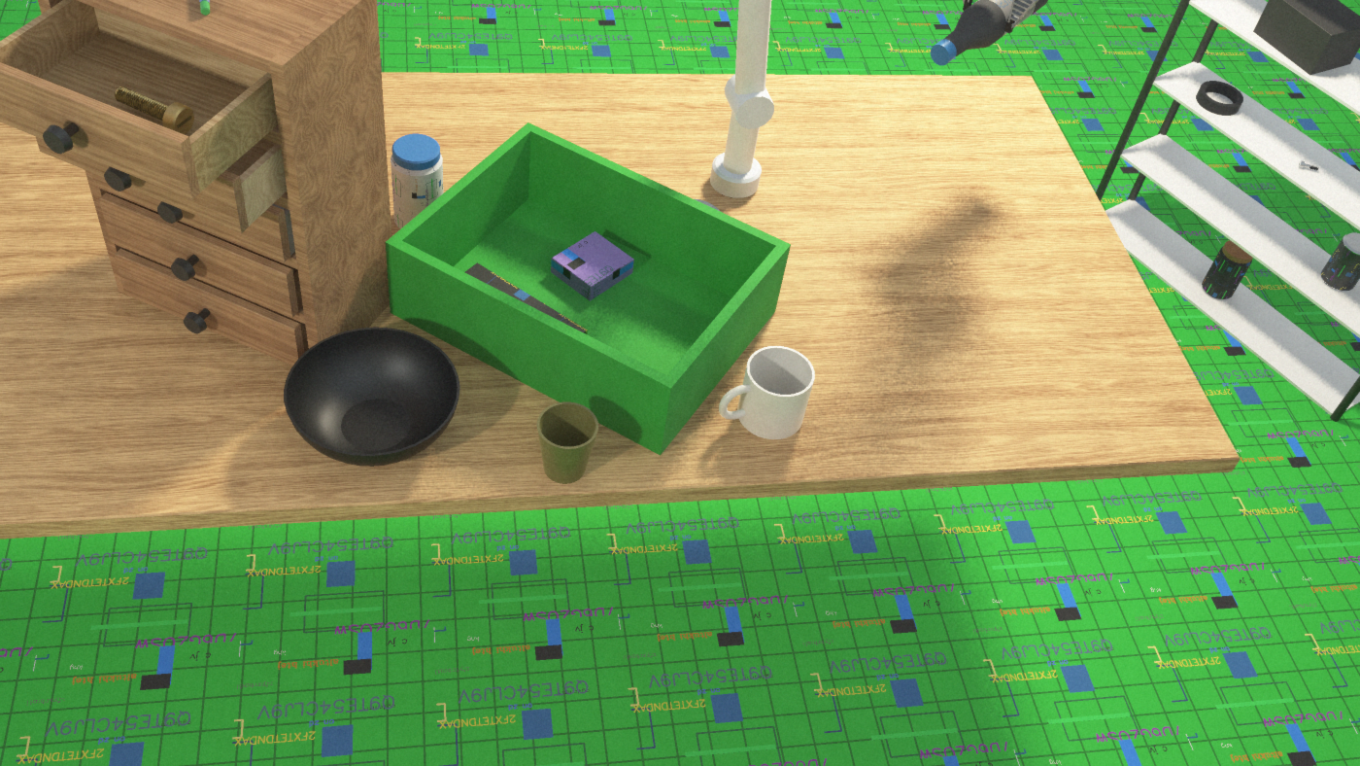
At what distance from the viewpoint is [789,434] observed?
5.274ft

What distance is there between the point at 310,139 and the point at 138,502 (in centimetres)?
44.2

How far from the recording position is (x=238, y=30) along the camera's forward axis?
1293mm

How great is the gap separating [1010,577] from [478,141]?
1.32 m

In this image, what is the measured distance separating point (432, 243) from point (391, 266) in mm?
73

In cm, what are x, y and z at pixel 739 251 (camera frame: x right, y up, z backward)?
(7.7, 16.9, -170.2)

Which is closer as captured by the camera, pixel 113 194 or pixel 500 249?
pixel 113 194

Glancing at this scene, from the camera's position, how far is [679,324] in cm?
171.6

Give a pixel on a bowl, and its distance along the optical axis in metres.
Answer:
(372, 396), 1.575 metres

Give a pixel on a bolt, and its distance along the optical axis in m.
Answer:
(167, 114), 1.284 m

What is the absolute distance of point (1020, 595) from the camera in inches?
98.60

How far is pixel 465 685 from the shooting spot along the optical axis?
88.53 inches

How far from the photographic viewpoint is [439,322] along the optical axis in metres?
1.63

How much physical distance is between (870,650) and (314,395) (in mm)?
1235

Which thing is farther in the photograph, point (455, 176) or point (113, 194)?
point (455, 176)

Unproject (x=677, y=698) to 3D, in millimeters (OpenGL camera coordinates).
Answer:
(-4, -542, -2278)

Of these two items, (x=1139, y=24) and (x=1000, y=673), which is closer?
(x=1000, y=673)

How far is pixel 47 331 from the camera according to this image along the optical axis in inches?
62.65

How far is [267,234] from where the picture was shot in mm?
1428
